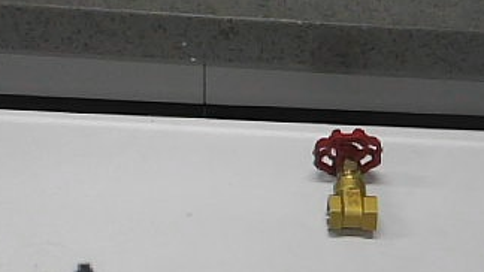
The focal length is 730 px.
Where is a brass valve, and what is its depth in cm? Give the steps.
Location: (345, 156)
Endpoints: (347, 133), (347, 229)
Span in pixels = 229 - 133 = 96 px
Physical span ≈ 7.2 cm
Depth = focal length × physical span / span in pixels = 730 × 7.2 / 96 = 54.8 cm
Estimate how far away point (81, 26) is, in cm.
56.0
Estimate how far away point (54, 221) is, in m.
0.509
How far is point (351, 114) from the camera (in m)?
0.619
